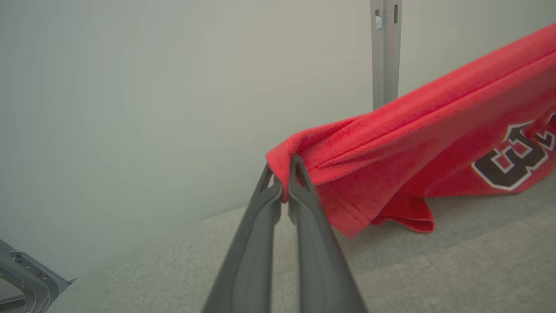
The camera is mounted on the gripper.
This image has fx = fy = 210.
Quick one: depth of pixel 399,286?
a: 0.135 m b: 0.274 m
a
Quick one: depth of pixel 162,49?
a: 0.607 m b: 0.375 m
b
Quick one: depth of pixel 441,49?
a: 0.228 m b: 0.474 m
b
